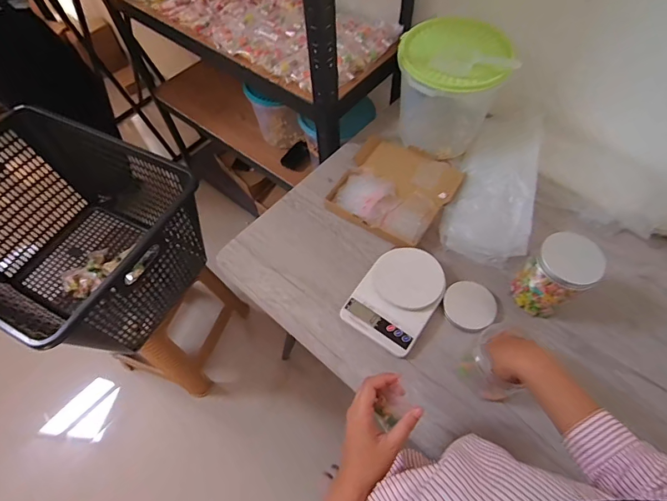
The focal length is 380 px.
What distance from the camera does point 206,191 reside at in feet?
5.813

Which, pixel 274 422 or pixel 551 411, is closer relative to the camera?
pixel 551 411

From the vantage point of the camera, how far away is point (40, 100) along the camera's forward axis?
1252 mm

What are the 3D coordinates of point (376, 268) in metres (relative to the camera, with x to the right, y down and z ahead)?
(0.076, 0.032, 0.670)

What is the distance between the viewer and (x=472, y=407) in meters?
0.575

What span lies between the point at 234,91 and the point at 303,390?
1251 millimetres

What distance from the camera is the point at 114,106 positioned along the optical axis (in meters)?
1.863

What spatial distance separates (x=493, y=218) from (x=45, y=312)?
3.495 ft

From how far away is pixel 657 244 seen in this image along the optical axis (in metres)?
0.692

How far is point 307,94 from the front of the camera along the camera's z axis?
2.711ft

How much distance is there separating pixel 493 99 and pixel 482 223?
36.9cm

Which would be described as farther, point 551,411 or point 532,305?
point 532,305

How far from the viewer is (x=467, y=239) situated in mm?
717

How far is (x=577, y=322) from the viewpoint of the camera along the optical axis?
639mm

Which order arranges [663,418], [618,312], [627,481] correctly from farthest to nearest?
1. [618,312]
2. [663,418]
3. [627,481]

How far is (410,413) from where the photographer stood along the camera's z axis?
410 mm

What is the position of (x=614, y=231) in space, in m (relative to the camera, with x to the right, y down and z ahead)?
(0.516, -0.035, 0.696)

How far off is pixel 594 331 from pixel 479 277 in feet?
0.636

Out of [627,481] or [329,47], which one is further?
[329,47]

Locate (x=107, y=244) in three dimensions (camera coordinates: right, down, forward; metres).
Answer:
(-0.651, -0.017, 1.094)

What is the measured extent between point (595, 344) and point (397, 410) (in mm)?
383

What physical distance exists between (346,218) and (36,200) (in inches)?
36.15

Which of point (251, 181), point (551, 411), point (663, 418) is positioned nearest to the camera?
point (551, 411)
